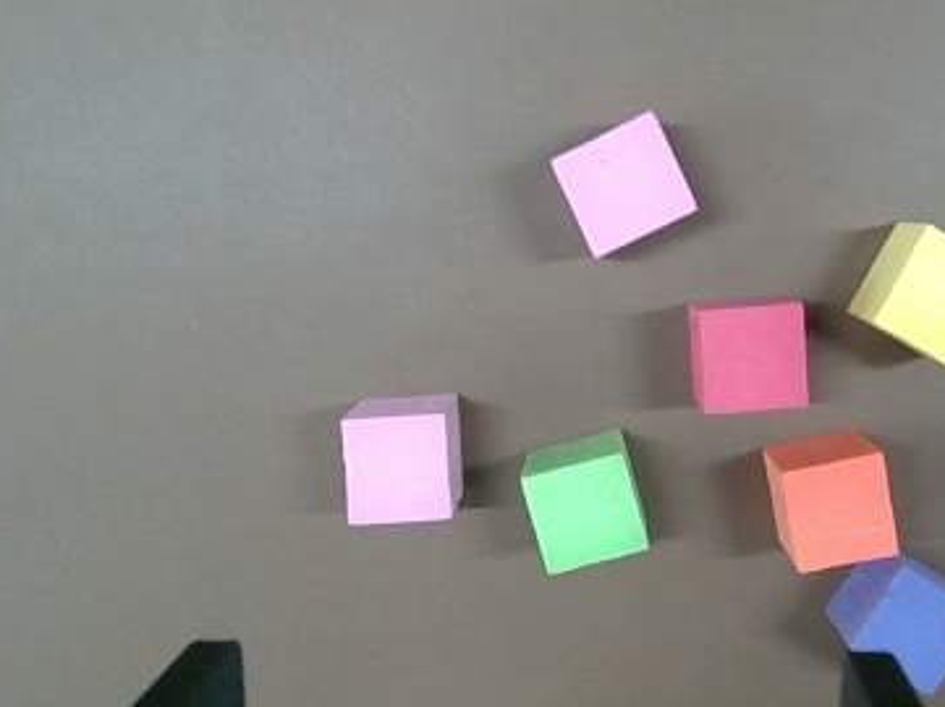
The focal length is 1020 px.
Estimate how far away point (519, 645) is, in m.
0.648
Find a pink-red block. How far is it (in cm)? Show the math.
Location: (747, 341)
Edges: (693, 359), (806, 354)
Size in the image = √((806 − 693)² + (359 − 354)²) = 113 px
Actual size ≈ 6.4 cm
Depth = focal length × actual size / size in the image = 1020 × 6.4 / 113 = 57.8 cm
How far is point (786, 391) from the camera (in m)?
0.576
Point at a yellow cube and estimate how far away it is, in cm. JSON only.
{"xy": [933, 294], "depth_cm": 57.2}
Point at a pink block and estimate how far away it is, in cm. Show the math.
Location: (626, 184)
Edges: (573, 208), (674, 160)
Size in the image = √((674 − 573)² + (208 − 160)²) = 112 px
Actual size ≈ 6.2 cm
Depth = focal length × actual size / size in the image = 1020 × 6.2 / 112 = 56.5 cm
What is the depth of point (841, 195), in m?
0.626
